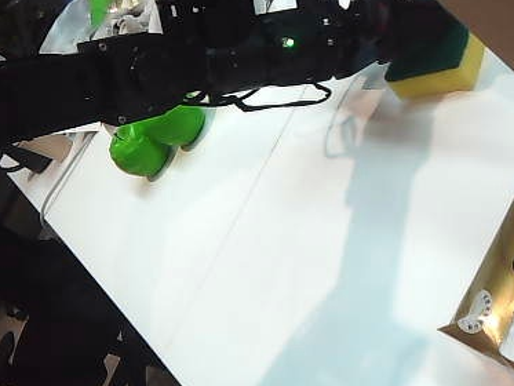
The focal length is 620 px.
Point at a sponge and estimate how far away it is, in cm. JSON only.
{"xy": [441, 68], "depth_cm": 48.6}
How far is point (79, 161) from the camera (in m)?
1.25
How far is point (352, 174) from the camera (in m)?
0.56
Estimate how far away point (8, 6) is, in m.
1.46
